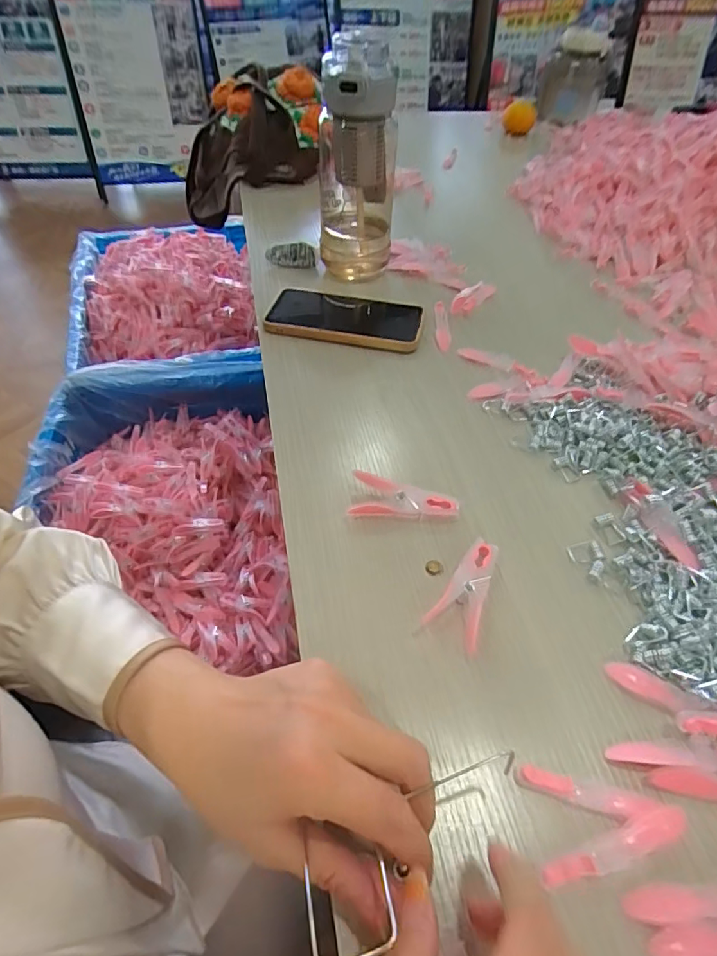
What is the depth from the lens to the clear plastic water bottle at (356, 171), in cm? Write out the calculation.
Edges: (356, 30), (356, 281)
Real span parallel to the image plane ≈ 26.0 cm
Span in pixels = 281 - 30 = 251 px
Focal length ≈ 500 px
Distance = focal length × real span / span in pixels = 500 × 26.0 / 251 = 51.8 cm
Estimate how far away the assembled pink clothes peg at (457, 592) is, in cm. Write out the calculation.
Edges: (478, 539), (427, 625)
Real span parallel to the image plane ≈ 6.3 cm
Span in pixels = √((478 - 427)² + (625 - 539)²) = 100 px
Distance = focal length × real span / span in pixels = 500 × 6.3 / 100 = 31.5 cm
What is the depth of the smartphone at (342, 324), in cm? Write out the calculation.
Edges: (267, 311), (421, 333)
Real span parallel to the image plane ≈ 16.1 cm
Span in pixels = √((421 - 267)² + (333 - 311)²) = 156 px
Distance = focal length × real span / span in pixels = 500 × 16.1 / 156 = 51.6 cm
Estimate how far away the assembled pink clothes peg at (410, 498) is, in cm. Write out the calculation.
Edges: (360, 501), (458, 515)
Real span parallel to the image plane ≈ 7.2 cm
Span in pixels = √((458 - 360)² + (515 - 501)²) = 99 px
Distance = focal length × real span / span in pixels = 500 × 7.2 / 99 = 36.4 cm
